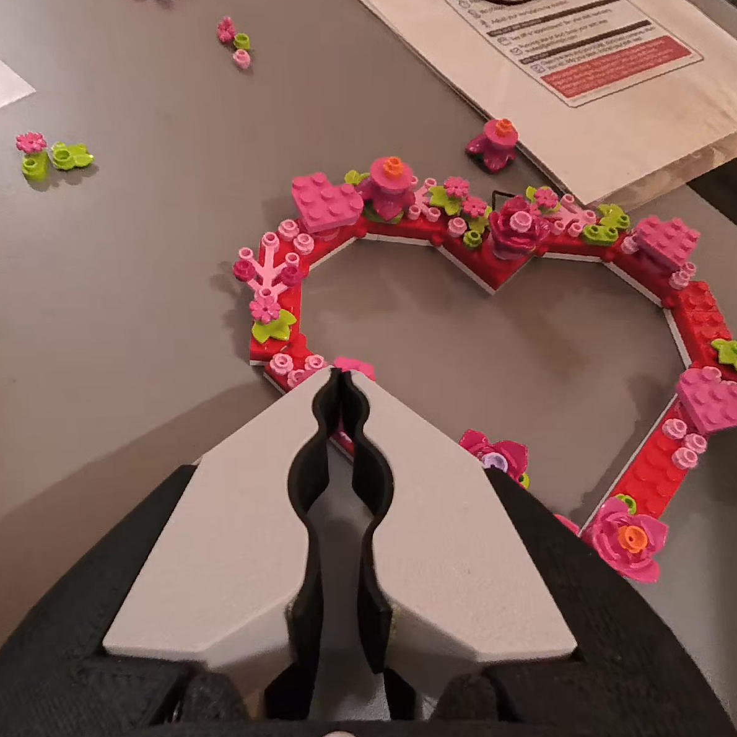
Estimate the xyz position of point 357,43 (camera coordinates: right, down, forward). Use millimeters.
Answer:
(-8, -163, 274)

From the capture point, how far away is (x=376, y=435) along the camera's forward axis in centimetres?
10.4

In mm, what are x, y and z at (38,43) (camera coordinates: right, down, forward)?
(-145, -140, 226)

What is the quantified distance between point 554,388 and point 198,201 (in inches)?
6.18

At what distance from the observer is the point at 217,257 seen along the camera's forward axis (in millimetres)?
191

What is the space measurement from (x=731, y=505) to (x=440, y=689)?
170 mm

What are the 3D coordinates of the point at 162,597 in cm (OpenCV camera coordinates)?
(-3.0, 3.3, 6.7)

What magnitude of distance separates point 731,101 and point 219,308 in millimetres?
322

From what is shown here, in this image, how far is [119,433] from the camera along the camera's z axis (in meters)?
0.151

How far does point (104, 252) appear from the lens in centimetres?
18.1

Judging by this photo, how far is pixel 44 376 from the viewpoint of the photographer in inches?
6.08

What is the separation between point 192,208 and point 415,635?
18.3 centimetres

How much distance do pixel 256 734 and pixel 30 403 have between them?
14.1 centimetres

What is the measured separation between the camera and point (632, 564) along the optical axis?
139 mm

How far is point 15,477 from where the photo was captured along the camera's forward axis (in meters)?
0.138

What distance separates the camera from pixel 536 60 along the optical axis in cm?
29.7

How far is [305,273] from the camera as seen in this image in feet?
0.618
